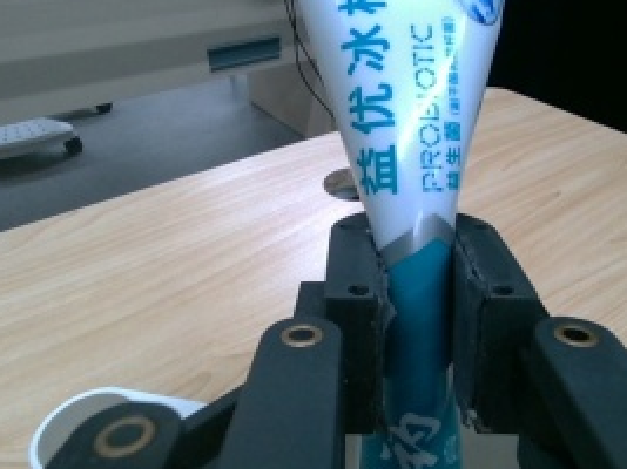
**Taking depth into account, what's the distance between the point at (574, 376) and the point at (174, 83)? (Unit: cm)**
139.7

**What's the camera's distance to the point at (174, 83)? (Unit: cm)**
134.1

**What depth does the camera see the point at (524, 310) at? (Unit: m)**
0.074

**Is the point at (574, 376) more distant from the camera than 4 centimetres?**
Yes

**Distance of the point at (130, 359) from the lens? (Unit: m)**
0.251

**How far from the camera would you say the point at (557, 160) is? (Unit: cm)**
39.3

